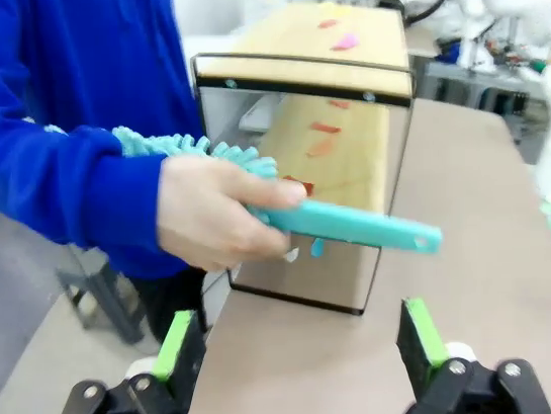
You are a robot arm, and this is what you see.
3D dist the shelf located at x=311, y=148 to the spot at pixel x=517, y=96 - 1.925 m
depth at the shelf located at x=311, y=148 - 0.552 m
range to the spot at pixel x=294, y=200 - 0.250 m
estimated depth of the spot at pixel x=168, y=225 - 0.244 m
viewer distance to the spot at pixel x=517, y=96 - 1.778 m
